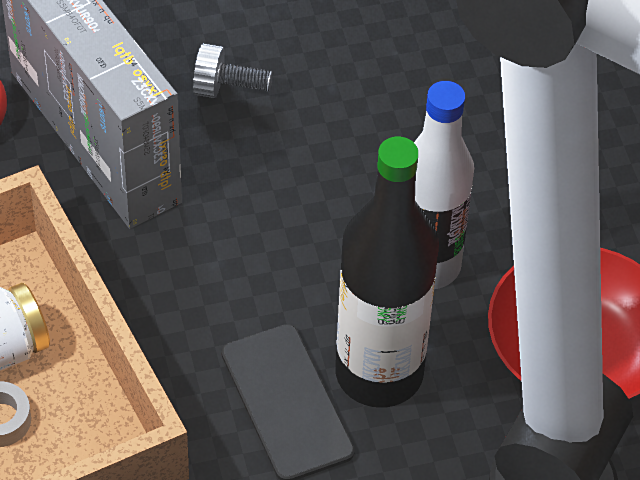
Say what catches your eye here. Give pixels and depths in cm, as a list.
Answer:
- jar [20,326]: 184.0 cm
- box [100,100]: 187.5 cm

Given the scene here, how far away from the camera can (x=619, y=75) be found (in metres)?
2.10

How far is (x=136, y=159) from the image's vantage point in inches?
74.92

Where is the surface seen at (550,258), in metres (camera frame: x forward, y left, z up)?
(1.527, -0.159, -0.013)

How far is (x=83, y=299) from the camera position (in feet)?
6.18

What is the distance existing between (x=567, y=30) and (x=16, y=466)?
71.3cm

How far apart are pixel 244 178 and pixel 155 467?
0.34 meters

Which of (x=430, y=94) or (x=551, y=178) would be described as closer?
(x=551, y=178)

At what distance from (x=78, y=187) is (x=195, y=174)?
0.349 ft

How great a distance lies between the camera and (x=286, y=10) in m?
2.13

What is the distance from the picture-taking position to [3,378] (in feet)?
6.16

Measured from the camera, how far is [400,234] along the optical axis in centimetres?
170.1

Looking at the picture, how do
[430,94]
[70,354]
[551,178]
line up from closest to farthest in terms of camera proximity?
[551,178] → [430,94] → [70,354]

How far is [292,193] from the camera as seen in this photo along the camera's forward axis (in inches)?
78.87

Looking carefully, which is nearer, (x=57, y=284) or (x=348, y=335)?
(x=348, y=335)

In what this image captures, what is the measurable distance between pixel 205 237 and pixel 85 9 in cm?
22.8

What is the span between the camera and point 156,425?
179.9cm

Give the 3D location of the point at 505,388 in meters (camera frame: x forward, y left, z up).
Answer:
(1.887, -0.158, -0.126)
